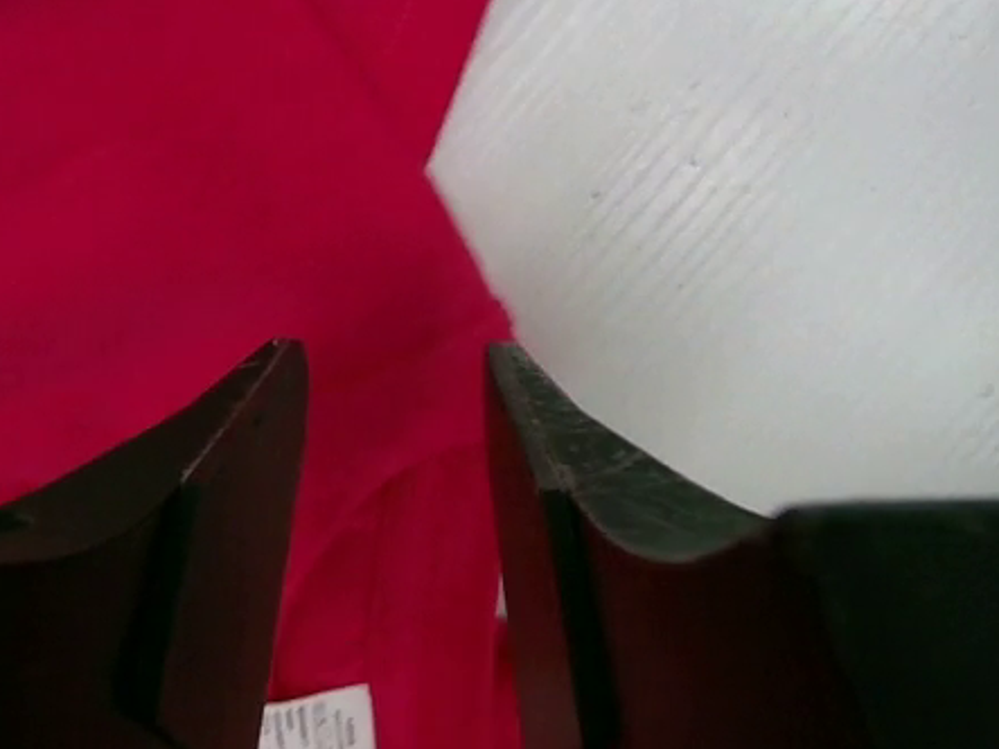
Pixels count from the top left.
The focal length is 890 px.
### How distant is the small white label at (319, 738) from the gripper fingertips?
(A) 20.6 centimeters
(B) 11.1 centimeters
B

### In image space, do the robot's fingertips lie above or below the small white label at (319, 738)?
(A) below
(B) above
B

